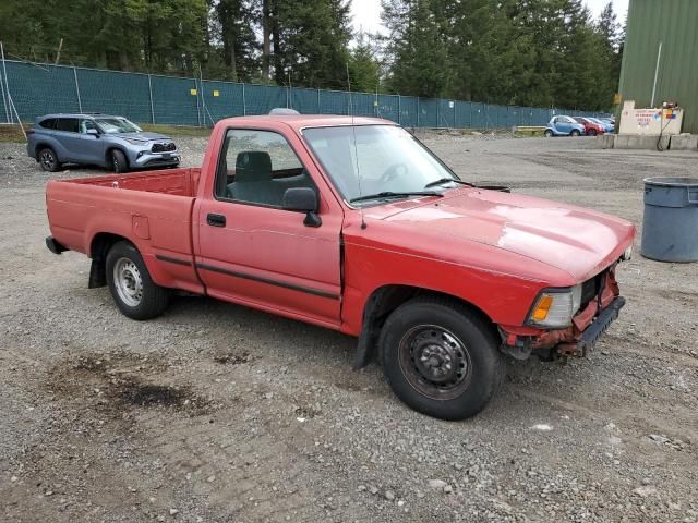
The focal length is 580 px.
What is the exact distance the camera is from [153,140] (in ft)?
53.8

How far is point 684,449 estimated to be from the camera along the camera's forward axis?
127 inches

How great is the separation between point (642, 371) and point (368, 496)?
95.6 inches

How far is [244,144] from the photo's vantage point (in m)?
4.46

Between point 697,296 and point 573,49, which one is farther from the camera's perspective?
point 573,49

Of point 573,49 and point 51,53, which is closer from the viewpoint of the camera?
point 51,53

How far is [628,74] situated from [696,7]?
331 cm

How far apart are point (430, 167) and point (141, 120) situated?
24448mm

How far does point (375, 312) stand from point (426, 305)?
41 centimetres

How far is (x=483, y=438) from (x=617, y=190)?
11272 millimetres

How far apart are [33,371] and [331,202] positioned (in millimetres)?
2592

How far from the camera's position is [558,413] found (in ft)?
11.9

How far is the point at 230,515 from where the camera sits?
2760 mm

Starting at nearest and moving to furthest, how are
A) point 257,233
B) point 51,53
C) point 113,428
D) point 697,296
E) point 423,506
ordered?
point 423,506 < point 113,428 < point 257,233 < point 697,296 < point 51,53

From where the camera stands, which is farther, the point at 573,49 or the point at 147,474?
the point at 573,49

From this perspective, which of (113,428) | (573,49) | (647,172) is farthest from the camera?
(573,49)

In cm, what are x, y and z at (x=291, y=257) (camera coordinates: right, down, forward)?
(-39, -3, 398)

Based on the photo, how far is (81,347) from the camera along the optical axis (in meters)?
4.76

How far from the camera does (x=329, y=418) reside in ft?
11.8

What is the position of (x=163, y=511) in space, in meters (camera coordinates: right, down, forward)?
(-0.90, 1.21, 2.79)

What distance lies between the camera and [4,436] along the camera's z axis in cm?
342

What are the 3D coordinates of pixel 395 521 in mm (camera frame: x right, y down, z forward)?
(219, 1228, 2727)

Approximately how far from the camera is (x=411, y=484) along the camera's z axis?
9.78 ft
